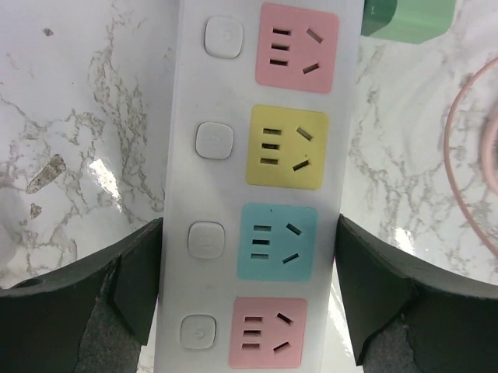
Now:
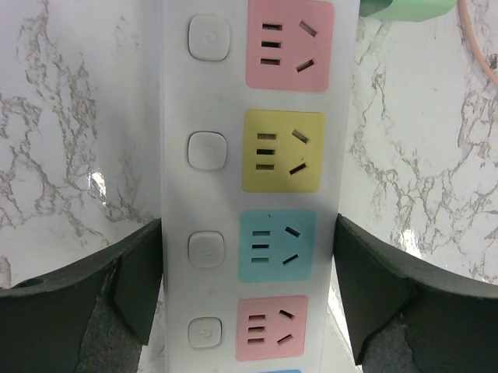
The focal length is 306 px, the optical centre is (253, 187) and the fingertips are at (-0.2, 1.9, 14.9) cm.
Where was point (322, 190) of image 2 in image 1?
[324, 188]
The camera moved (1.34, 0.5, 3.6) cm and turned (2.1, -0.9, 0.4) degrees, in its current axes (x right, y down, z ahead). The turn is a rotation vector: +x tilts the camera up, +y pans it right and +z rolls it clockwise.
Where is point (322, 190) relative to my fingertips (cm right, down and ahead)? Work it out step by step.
Match in image 1: (324, 188)
Lens distortion: small
With the camera's turn undone = (324, 188) rotated by (-2.1, 0.9, -0.4) degrees = (329, 199)
Parallax in y = 199 - 190 = 9 px, too small to triangulate
Estimated depth ~ 13.1 cm
Right of the camera = (x - centre x) * depth / focal length = (322 - 253) * 13.1 / 306 = 3.0 cm
Down from the camera = (y - centre y) * depth / focal length = (190 - 187) * 13.1 / 306 = 0.1 cm
From the fingertips = (right, down, depth) - fingertips = (3.0, 0.1, 13.1) - (-0.2, 1.9, 14.9) = (3.2, -1.8, -1.8) cm
Between the fingers? no
